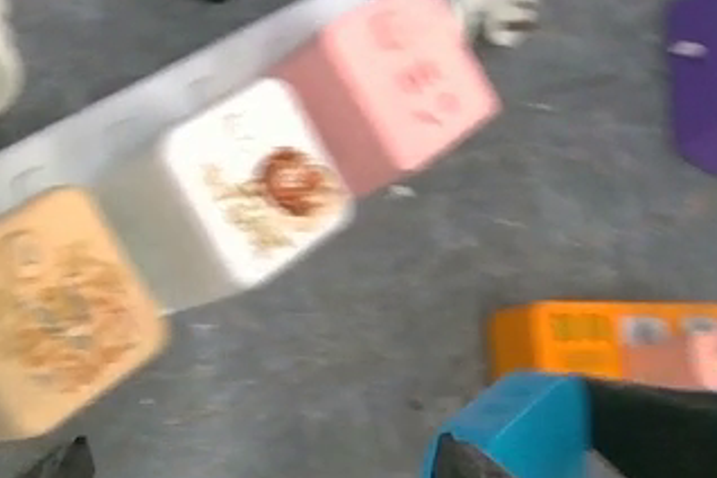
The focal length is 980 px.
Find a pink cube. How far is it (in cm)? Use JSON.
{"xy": [384, 75], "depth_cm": 34.8}
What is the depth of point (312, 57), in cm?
34.7
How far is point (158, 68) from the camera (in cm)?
40.3
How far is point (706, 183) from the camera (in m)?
0.599
